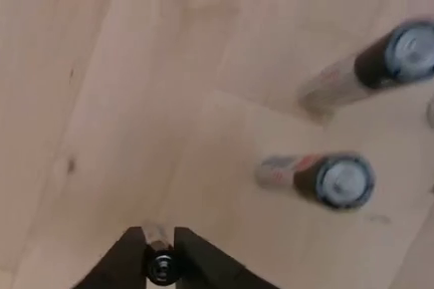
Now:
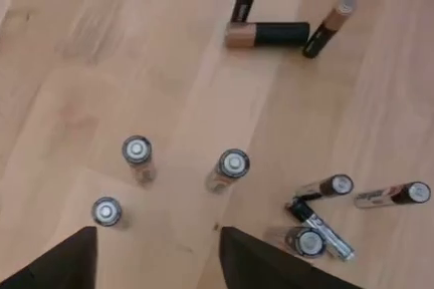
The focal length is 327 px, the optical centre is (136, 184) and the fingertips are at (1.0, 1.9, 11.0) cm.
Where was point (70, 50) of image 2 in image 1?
out of view
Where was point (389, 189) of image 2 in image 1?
out of view
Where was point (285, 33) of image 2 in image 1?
out of view
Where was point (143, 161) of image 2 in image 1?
[430, 73]
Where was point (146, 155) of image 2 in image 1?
out of view
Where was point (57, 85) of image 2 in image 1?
out of view
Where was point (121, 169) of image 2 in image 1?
[282, 90]
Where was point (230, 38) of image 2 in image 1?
out of view
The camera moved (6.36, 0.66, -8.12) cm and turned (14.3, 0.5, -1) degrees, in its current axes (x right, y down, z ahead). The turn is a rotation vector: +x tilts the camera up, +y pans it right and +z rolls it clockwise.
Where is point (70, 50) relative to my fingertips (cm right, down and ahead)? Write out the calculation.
Match in image 1: out of view, so can't triangulate
Depth by eye ≈ 22.5 cm
Right of the camera = (x - centre x) · depth / focal length = (70 - 136) · 22.5 / 327 = -4.5 cm
Down from the camera = (y - centre y) · depth / focal length = (50 - 184) · 22.5 / 327 = -9.2 cm
From the fingertips = (right, down, depth) - fingertips = (-4.5, -9.2, 22.5) - (1.0, 1.9, 11.0) = (-5.5, -11.1, 11.5) cm
Between the fingers? no
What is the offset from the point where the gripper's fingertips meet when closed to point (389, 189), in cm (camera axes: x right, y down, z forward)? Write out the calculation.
Match in image 1: out of view, so can't triangulate
Depth by eye ≈ 16.5 cm
Right of the camera ≈ 13.0 cm
Down from the camera ≈ 0.2 cm
From the fingertips = (right, down, depth) - fingertips = (13.0, 0.2, 16.5) - (1.0, 1.9, 11.0) = (12.0, -1.7, 5.5) cm
Between the fingers? no
